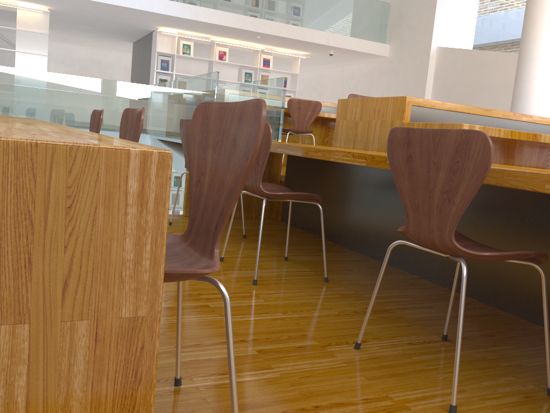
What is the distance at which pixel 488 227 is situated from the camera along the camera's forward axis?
7.71 ft

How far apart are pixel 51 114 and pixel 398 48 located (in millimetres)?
7679

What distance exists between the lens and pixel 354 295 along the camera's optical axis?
2278 mm

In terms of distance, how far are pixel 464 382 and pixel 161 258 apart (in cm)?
129

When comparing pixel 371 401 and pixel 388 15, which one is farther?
pixel 388 15

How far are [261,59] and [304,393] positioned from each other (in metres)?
9.55

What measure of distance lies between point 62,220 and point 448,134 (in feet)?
3.65

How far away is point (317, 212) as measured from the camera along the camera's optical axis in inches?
143

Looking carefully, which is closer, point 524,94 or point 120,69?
point 524,94

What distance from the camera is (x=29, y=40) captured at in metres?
8.46

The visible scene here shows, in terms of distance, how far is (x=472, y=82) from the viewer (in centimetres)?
833

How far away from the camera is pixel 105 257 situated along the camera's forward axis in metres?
0.47

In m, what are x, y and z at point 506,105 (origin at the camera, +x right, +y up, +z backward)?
(3.33, 1.46, -7.76)

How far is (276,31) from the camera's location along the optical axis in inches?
353

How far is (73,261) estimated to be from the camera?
1.49 ft

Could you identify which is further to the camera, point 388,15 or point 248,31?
point 388,15

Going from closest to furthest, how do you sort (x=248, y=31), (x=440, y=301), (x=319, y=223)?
(x=440, y=301) → (x=319, y=223) → (x=248, y=31)

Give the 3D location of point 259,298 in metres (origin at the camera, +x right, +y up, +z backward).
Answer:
(-0.06, -0.36, -2.11)

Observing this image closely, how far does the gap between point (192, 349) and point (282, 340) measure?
300mm

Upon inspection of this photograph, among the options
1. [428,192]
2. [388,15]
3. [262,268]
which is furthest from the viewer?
[388,15]

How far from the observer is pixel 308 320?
6.27 feet

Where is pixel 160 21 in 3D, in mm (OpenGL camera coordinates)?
(-1866, 3015, -8721)

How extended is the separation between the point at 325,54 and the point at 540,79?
18.9 feet
